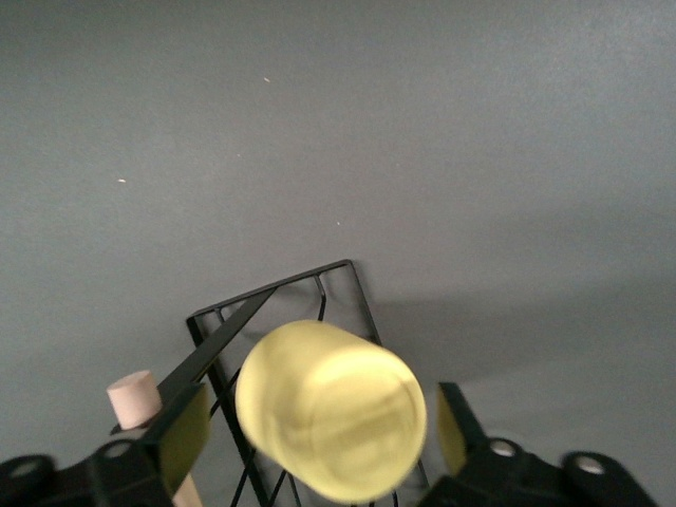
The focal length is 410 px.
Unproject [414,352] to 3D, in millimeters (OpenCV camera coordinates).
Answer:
(55, 72, 303)

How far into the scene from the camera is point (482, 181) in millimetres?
281

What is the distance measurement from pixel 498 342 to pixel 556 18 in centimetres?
22.2

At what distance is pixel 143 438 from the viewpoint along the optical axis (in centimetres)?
11.5

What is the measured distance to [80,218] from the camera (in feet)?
0.983

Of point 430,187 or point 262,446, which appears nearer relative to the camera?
point 262,446

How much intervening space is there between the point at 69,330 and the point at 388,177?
27.0cm

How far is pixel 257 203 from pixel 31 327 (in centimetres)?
20.6

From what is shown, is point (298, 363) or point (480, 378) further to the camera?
point (480, 378)

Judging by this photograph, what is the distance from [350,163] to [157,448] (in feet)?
0.703

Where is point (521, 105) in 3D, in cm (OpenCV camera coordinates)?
(12.1, -10.1, 27.2)

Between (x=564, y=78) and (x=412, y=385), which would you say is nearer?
(x=412, y=385)

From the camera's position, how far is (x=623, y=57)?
264 mm

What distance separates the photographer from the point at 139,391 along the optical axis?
0.131 metres

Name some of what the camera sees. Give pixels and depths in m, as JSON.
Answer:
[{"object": "cup", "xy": [333, 407], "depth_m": 0.138}]

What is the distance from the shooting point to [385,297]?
0.297 metres

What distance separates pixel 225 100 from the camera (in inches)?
11.08

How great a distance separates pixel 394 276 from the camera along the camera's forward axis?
295 mm
